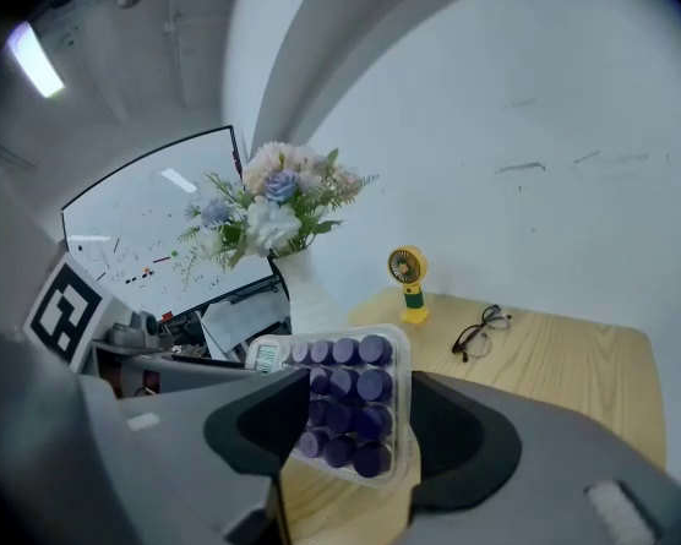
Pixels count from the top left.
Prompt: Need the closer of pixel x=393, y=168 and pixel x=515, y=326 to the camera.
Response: pixel x=515, y=326

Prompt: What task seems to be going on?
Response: Gripping or moving a clear plastic case.

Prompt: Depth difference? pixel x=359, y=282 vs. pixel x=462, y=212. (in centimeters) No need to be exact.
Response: ~40 cm

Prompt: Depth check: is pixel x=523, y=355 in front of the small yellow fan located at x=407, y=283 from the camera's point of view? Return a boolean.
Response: true

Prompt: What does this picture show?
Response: A gripper is around a clear plastic case of dark purple round pieces, with a vase of flowers, a small yellow fan and a pair of glasses nearby on a wooden table.

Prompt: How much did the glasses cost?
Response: The photo can't show that.

